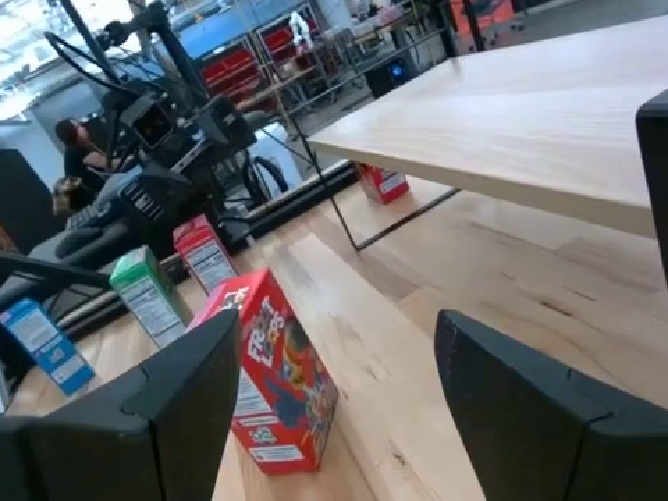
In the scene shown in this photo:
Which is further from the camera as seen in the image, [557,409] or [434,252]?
[434,252]

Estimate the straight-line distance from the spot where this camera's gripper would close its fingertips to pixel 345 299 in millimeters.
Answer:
355

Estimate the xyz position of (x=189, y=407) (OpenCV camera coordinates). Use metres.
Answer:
(-0.023, 0.024, 0.069)

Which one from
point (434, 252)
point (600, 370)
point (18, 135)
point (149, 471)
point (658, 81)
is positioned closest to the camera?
point (149, 471)

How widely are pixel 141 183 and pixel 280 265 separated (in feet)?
0.680

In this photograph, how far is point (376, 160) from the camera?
1.088 ft

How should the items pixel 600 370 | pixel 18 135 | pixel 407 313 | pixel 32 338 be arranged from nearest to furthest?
1. pixel 600 370
2. pixel 407 313
3. pixel 32 338
4. pixel 18 135

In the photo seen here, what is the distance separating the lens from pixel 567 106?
0.248 m

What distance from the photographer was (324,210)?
730 mm

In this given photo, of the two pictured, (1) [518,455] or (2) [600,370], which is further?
(2) [600,370]

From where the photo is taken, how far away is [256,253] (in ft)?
2.286

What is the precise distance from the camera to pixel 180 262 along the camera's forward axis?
73.4cm

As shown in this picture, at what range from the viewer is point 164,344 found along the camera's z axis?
50.2cm

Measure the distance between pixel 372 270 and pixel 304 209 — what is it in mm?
330

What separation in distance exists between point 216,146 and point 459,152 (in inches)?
15.36

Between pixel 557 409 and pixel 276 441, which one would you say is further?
pixel 276 441

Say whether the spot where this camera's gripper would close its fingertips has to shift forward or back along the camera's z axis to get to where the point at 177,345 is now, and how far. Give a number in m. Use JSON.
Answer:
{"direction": "back", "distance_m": 0.028}

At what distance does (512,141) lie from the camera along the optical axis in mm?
240

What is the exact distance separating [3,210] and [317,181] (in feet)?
14.993

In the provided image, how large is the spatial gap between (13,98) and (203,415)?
5057 millimetres

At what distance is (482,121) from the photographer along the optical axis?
286mm

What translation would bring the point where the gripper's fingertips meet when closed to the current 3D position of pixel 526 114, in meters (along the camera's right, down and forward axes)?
(0.106, -0.096, 0.153)

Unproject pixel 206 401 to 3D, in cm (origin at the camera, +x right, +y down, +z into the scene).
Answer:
(-2.2, 2.6, 7.6)

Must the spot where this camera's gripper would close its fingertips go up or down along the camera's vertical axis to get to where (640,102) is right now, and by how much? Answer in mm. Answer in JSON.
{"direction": "up", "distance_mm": 86}

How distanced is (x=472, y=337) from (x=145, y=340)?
60.6 cm

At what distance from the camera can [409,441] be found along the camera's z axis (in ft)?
0.948

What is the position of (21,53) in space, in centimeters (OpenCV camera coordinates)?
(-280.0, -176.8, 382.5)
